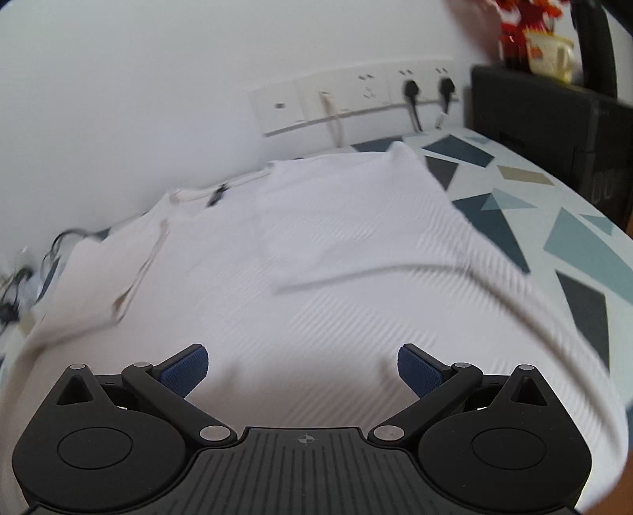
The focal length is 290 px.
Between the spot at pixel (332, 312) and the wall socket strip seen at (355, 98), the nearer to the camera turns out to be the spot at pixel (332, 312).
Between the spot at pixel (334, 394) and the spot at pixel (153, 151), the nearer to the camera turns out to be the spot at pixel (334, 394).
Between the spot at pixel (127, 169) and the spot at pixel (293, 33), the nearer to the camera turns out to be the spot at pixel (293, 33).
The real-world distance between the wall socket strip seen at (355, 98) and the spot at pixel (127, 169) is approximately 46 cm.
The real-world distance between the spot at pixel (332, 312) and the spot at pixel (153, 151) is approximately 48 cm.
The spot at pixel (470, 61) lies at roughly 42 cm from the camera.
From where the picture was taken, the spot at pixel (317, 143) is about 52 cm away.
Between the spot at pixel (470, 61) and the spot at pixel (334, 394), the distance is 66 cm.
